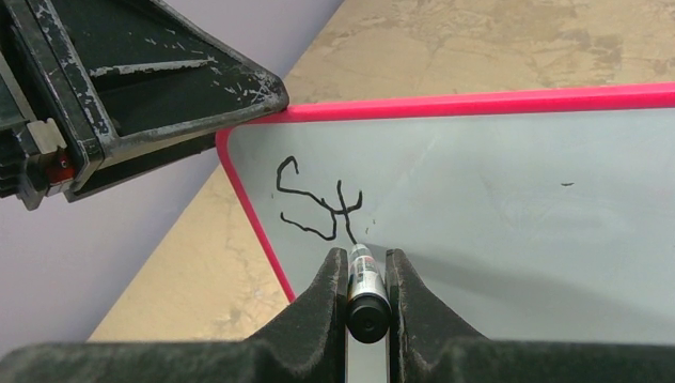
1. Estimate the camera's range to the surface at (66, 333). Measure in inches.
22.9 in
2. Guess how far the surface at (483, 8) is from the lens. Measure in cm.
62.1 cm
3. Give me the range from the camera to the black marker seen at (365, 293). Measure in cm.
11.3 cm
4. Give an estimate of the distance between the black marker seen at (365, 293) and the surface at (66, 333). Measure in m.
0.595 m
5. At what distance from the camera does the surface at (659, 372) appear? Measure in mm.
31 mm
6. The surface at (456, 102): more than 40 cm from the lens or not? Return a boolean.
false
